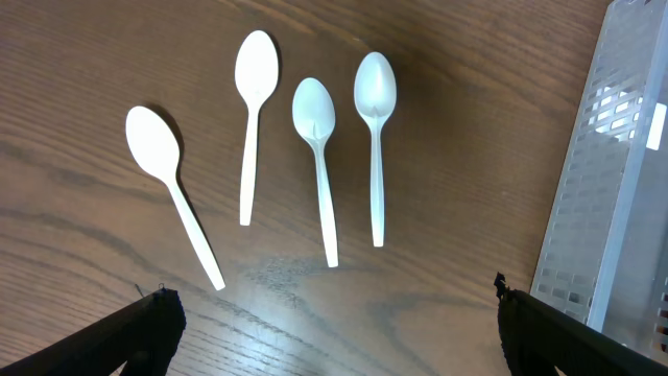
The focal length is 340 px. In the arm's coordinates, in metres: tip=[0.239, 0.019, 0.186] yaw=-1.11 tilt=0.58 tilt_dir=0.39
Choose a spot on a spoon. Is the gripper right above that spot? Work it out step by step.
Spoon: pixel (151, 140)
Where the gripper would land: (324, 256)
Offset right in the picture ≈ -0.148 m
Offset up in the picture ≈ 0.095 m
Picture right, in the arm's axes = (cos(yaw), sin(yaw)) = (cos(-1.11), sin(-1.11)) = (0.445, -0.896)
Picture up, in the arm's axes = (-sin(yaw), cos(yaw)) = (0.896, 0.445)
Move = offset right * picture right + offset up * picture up = -0.148 * (0.445, -0.896) + 0.095 * (0.896, 0.445) = (0.019, 0.175) m
New position = tip + move = (0.239, 0.019) + (0.019, 0.175) = (0.258, 0.194) m
Length of the move = sqrt(0.019^2 + 0.175^2) = 0.176 m
Lined up (within 0.02 m)? 0.176 >= 0.02, so no
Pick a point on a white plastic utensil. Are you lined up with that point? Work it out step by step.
White plastic utensil: pixel (256, 71)
Where the gripper would land: (324, 256)
Offset right in the picture ≈ -0.064 m
Offset up in the picture ≈ 0.160 m
Picture right, in the arm's axes = (cos(yaw), sin(yaw)) = (cos(-1.11), sin(-1.11)) = (0.445, -0.896)
Picture up, in the arm's axes = (-sin(yaw), cos(yaw)) = (0.896, 0.445)
Move = offset right * picture right + offset up * picture up = -0.064 * (0.445, -0.896) + 0.160 * (0.896, 0.445) = (0.115, 0.129) m
New position = tip + move = (0.239, 0.019) + (0.115, 0.129) = (0.354, 0.148) m
Length of the move = sqrt(0.115^2 + 0.129^2) = 0.173 m
Lined up (within 0.02 m)? 0.173 >= 0.02, so no
